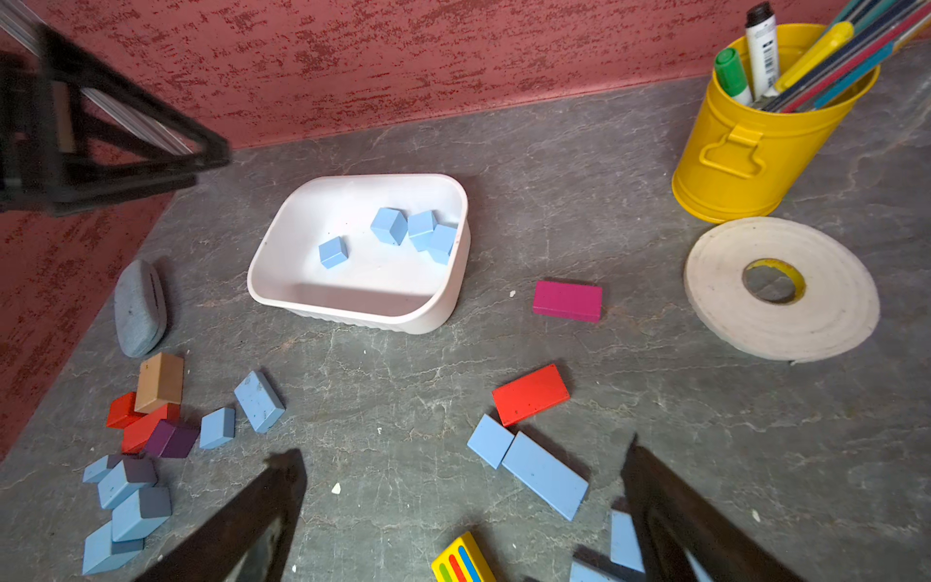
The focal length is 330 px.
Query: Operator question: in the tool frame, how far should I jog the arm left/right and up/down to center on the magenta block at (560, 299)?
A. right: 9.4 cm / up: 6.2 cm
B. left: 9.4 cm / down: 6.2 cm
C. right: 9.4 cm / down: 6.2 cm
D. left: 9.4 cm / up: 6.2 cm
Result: C
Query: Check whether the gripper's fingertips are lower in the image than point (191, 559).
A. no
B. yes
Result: A
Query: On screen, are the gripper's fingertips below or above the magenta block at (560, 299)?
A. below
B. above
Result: A
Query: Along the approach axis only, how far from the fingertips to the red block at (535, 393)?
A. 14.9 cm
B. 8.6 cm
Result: A
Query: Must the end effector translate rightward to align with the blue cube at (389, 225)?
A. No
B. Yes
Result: A
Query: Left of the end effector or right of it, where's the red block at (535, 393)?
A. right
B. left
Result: A
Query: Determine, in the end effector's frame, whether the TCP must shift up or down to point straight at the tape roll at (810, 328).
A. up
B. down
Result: B
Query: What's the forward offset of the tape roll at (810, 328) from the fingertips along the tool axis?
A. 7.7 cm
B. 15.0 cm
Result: B
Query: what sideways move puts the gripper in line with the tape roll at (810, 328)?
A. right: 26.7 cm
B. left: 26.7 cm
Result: A
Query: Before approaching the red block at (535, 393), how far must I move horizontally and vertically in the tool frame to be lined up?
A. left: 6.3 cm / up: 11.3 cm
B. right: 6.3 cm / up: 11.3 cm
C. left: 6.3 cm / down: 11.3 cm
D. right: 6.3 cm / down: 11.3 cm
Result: D
